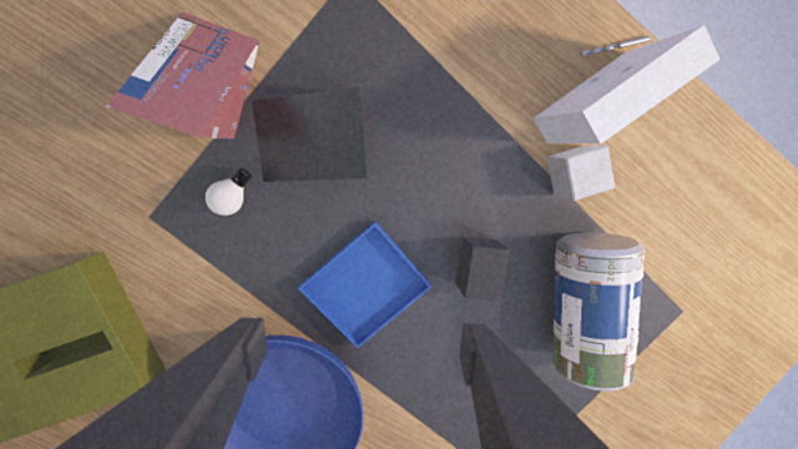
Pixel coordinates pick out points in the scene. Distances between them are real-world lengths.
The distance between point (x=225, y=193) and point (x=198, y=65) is 93 mm.
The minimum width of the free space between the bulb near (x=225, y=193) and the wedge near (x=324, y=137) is 11 mm.
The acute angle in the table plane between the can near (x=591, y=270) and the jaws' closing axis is 85 degrees.
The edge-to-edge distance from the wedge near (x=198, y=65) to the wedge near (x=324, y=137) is 6 mm.
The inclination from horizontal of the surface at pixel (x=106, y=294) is 90 degrees.
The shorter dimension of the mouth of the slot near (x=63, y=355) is 17 mm.
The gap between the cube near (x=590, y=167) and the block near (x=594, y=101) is 11 mm.
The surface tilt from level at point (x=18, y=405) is 0 degrees.
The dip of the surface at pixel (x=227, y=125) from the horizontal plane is 90 degrees.
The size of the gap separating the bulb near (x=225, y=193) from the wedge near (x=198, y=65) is 23 mm.
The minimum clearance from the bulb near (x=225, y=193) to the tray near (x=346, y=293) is 82 mm.
